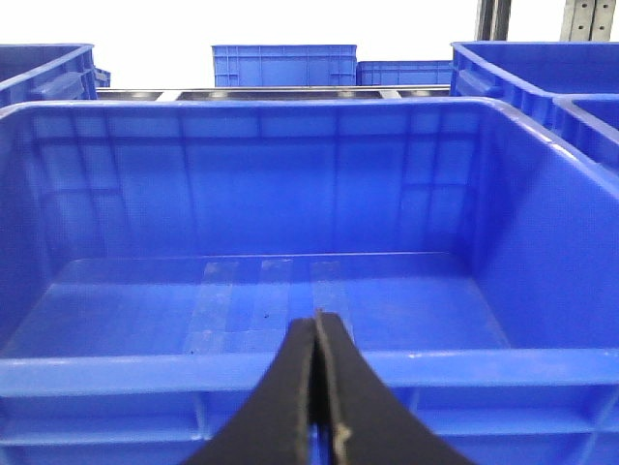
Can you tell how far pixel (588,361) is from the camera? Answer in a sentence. The camera depth at pixel (588,361) is 6.0 inches.
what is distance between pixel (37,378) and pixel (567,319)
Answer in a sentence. Between pixel (37,378) and pixel (567,319), the distance is 11.6 inches.
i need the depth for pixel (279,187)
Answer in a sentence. The distance from the camera to pixel (279,187) is 17.9 inches.
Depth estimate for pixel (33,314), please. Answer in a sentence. The image puts pixel (33,314) at a depth of 16.3 inches.
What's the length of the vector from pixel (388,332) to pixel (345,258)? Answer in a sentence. The straight-line distance between pixel (388,332) and pixel (345,258) is 4.3 inches.
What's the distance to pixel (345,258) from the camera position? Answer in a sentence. From the look of it, pixel (345,258) is 19.2 inches from the camera.
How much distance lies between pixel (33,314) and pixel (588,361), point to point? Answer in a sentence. The 3D distance between pixel (33,314) and pixel (588,361) comes to 16.5 inches.
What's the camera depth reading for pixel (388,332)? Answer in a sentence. The camera depth at pixel (388,332) is 15.7 inches.
